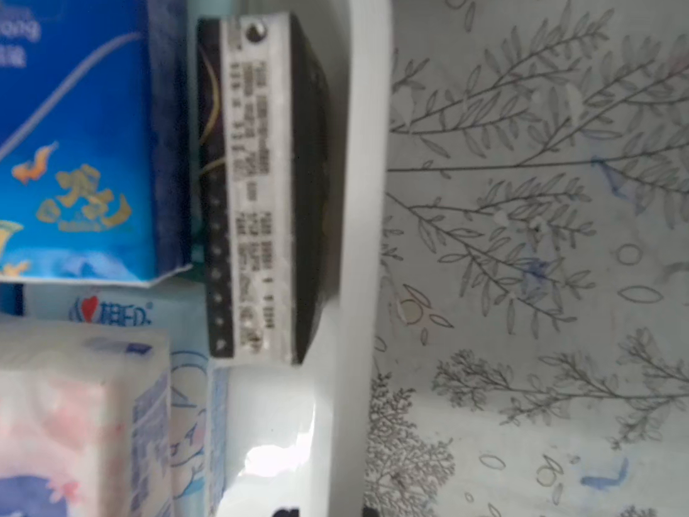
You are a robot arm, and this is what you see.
What's the length of the vector from the surface at (x=274, y=306) to the surface at (x=239, y=318)? Tell me briefly. The surface at (x=274, y=306) and the surface at (x=239, y=318) are 0.8 cm apart.
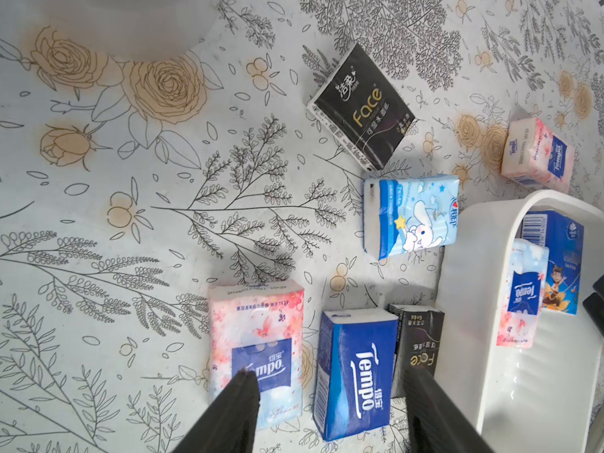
What's the length of the vector from the light blue cartoon packet @ (x=410, y=215) to the surface at (x=267, y=114)? Tell me briefly. The light blue cartoon packet @ (x=410, y=215) and the surface at (x=267, y=114) are 11.4 cm apart.
